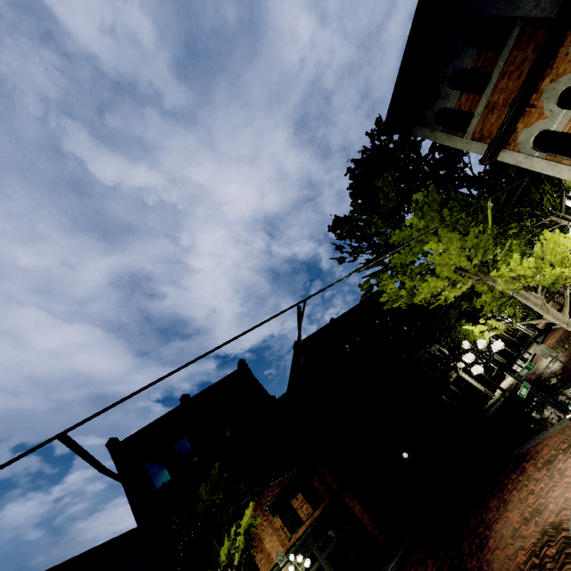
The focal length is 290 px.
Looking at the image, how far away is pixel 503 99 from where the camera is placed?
25.6ft

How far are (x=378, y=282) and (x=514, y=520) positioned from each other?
8346mm

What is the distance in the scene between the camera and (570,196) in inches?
165

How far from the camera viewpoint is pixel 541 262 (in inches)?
291

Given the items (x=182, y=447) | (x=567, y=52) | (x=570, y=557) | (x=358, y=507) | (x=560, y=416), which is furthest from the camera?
(x=182, y=447)

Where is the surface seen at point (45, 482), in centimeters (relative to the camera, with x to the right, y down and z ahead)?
(-6293, 5168, 7500)

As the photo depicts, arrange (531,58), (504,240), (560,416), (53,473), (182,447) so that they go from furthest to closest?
1. (53,473)
2. (182,447)
3. (504,240)
4. (560,416)
5. (531,58)

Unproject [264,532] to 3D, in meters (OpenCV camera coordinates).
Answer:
(-1.19, 14.03, 16.23)

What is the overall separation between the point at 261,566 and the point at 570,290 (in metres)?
37.6

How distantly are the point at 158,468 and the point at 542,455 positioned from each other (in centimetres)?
2001

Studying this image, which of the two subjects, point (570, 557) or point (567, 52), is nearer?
point (570, 557)

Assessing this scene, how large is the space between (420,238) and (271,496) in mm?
17671

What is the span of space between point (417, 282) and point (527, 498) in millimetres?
7269

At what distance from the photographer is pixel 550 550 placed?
6379 millimetres

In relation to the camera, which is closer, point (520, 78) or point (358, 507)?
point (520, 78)

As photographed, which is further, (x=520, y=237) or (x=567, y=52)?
(x=520, y=237)

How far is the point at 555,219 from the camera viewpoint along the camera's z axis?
15.7 m

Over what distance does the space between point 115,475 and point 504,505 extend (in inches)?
496

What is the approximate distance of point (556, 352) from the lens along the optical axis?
17875 millimetres

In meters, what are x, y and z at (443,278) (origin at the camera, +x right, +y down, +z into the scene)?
(5.13, -0.22, 9.24)

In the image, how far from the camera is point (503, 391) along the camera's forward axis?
21.3 metres

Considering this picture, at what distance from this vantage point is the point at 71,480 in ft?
260

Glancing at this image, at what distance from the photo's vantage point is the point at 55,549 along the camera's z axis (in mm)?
69062
